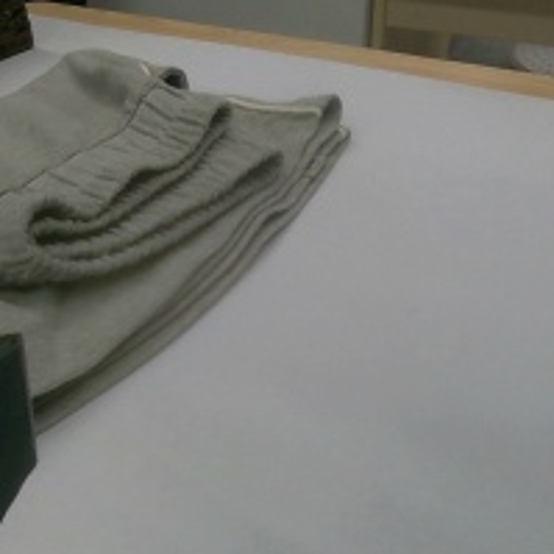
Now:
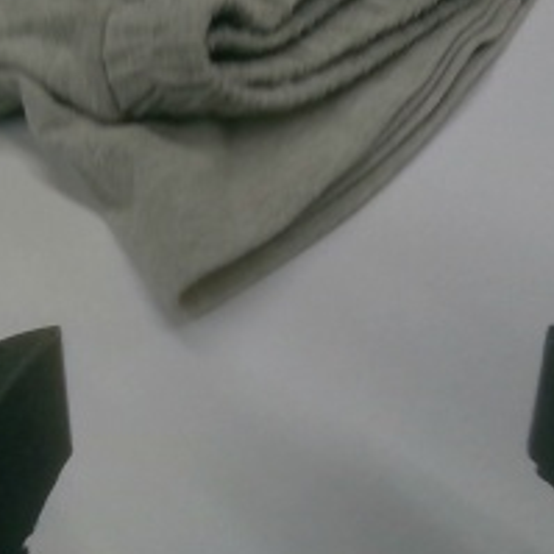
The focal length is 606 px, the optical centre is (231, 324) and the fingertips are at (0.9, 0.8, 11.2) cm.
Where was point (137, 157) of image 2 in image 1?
out of view
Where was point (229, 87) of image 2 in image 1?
[50, 261]
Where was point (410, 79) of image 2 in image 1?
[211, 244]
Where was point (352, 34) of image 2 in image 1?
[161, 215]
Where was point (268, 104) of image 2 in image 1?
[86, 270]
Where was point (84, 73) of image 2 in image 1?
out of view
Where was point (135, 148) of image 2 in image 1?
out of view
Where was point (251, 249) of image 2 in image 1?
[68, 381]
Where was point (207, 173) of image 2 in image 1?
[36, 326]
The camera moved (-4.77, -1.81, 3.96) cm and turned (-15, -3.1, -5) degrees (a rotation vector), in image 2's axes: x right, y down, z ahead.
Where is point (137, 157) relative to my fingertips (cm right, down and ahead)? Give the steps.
In image 1: out of view, so can't triangulate
Depth ≈ 17.5 cm
Right of the camera = (x - centre x) · depth / focal length = (137 - 231) · 17.5 / 606 = -2.7 cm
Down from the camera = (y - centre y) · depth / focal length = (157 - 324) · 17.5 / 606 = -4.8 cm
From the fingertips = (right, down, depth) - fingertips = (-2.7, -4.8, 17.5) - (0.9, 0.8, 11.2) = (-3.6, -5.6, 6.3) cm
If I closed now, would that point be between the fingertips? no
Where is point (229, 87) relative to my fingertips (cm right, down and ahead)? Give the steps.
In image 1: (50, 261)
Lens distortion: small
With the camera's turn undone = (50, 261) rotated by (15, 3.1, 5) degrees = (88, 79)
Disparity in x = 88 - 229 = -141 px
Pixels from centre = 88 - 231 = -143 px
Depth = (focal length · move right - pixels from centre · move ahead) / disparity = (606 · (-4.77) - (-143) · 3.96) / (-141) = (-2890.62 - (-566.28)) / (-141) = -2324.34 / (-141) = 16.5 cm
Right of the camera = (x - centre x) · depth / focal length = (229 - 231) · 16.5 / 606 = -0.1 cm
Down from the camera = (y - centre y) · depth / focal length = (87 - 324) · 16.5 / 606 = -6.5 cm
From the fingertips = (right, down, depth) - fingertips = (-0.1, -6.5, 16.5) - (0.9, 0.8, 11.2) = (-1.0, -7.3, 5.3) cm
If I closed now, would that point be between the fingertips? no
